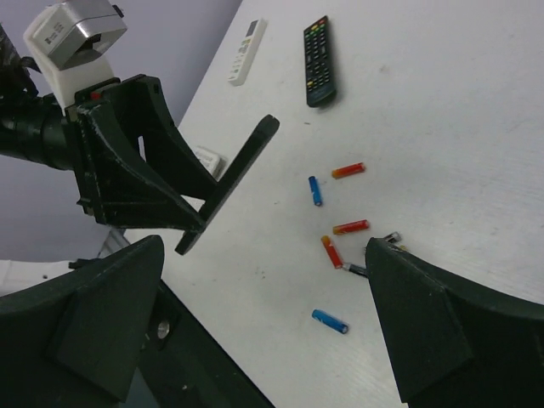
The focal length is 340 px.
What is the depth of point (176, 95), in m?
0.834
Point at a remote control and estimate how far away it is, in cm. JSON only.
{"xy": [320, 84], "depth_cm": 48.3}
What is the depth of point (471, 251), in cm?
30.7
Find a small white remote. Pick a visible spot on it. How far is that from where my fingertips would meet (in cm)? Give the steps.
Where the fingertips would meet: pixel (263, 245), depth ≈ 14.9 cm
Small white remote: pixel (250, 42), depth ≈ 67.5 cm
Forward = object depth - fingertip depth = 67.5 - 14.9 = 52.6 cm
Right of the fingertips ≈ -3.7 cm
Down from the fingertips ≈ -34.3 cm
Straight-line distance = sqrt(forward^2 + right^2 + down^2) = sqrt(52.6^2 + (-3.7)^2 + (-34.3)^2) = 62.9 cm
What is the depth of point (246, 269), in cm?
48.6
